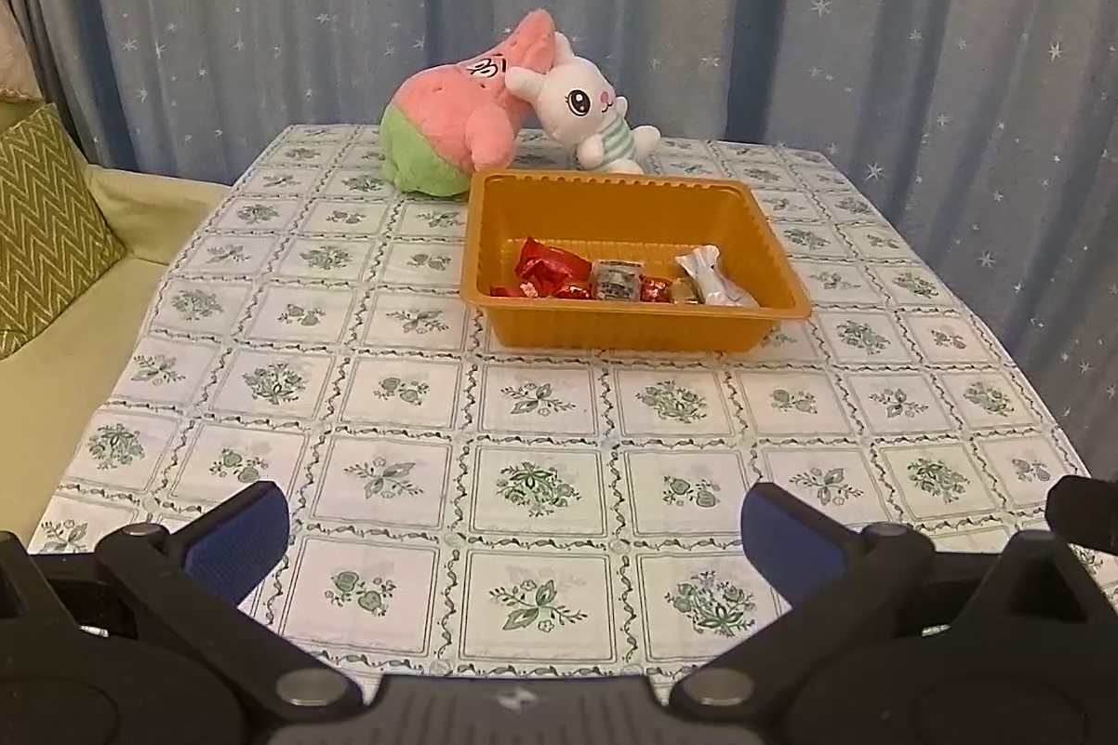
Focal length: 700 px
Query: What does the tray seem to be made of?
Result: It seems to be made of thin molded plastic.
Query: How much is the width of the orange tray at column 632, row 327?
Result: roughly 0.276 m
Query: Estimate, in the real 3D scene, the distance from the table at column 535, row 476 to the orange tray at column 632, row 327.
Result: roughly 0.149 m
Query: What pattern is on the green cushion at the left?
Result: Zigzag lines
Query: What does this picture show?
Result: A gripper faces a cloth-covered table holding an orange tray of small wrapped items, with two plush toys behind it and blue curtains in the background.
